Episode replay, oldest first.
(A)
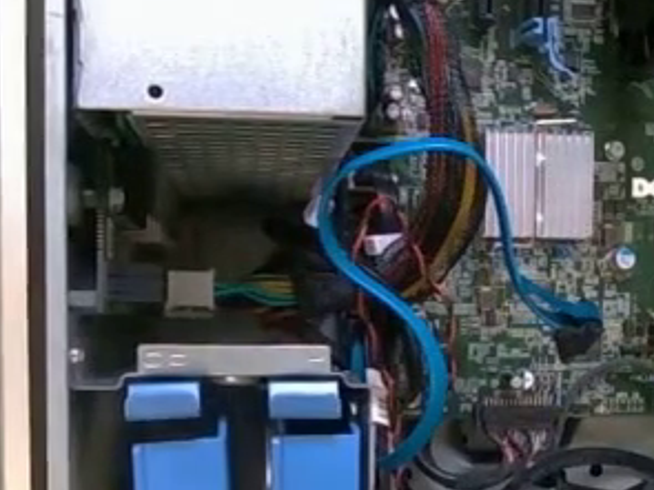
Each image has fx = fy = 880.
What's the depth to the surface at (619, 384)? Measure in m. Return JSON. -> {"result_m": 0.349}
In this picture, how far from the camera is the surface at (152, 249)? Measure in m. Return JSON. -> {"result_m": 0.254}
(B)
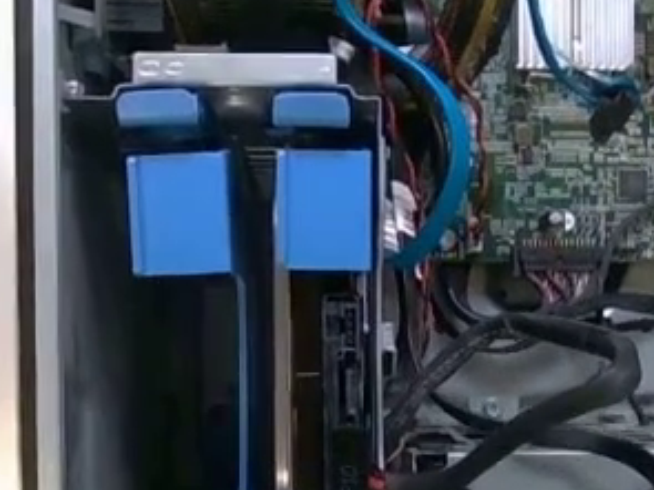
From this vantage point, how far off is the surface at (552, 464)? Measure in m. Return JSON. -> {"result_m": 0.246}
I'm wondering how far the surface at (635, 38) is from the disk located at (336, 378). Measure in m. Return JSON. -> {"result_m": 0.215}
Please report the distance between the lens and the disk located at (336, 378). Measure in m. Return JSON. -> {"result_m": 0.195}
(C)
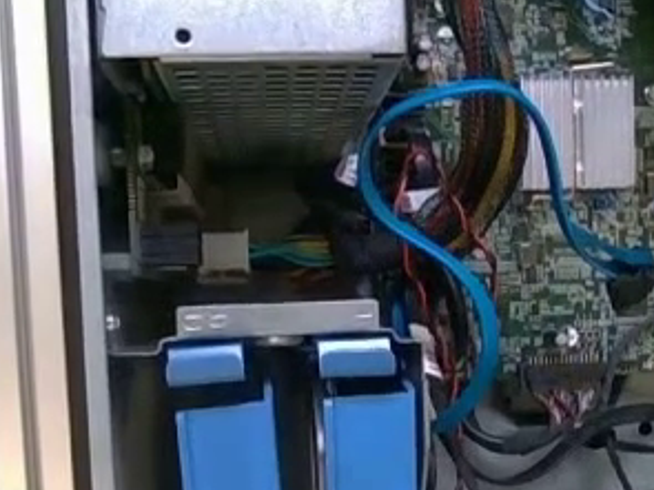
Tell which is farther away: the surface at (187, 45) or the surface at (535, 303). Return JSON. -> {"result": "surface at (535, 303)"}
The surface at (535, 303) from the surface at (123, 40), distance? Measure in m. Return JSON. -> {"result_m": 0.202}
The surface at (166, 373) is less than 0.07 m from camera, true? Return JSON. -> {"result": false}
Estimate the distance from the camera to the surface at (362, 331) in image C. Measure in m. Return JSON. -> {"result_m": 0.193}
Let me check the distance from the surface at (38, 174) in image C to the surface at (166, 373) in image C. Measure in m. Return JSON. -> {"result_m": 0.185}
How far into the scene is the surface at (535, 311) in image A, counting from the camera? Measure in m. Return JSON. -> {"result_m": 0.342}
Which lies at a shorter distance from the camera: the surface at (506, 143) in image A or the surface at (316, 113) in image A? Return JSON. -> {"result": "surface at (316, 113) in image A"}
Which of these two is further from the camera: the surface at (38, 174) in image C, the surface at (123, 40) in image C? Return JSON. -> {"result": "surface at (38, 174) in image C"}
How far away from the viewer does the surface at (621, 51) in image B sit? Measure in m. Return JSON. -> {"result_m": 0.335}
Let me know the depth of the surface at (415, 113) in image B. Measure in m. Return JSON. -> {"result_m": 0.267}
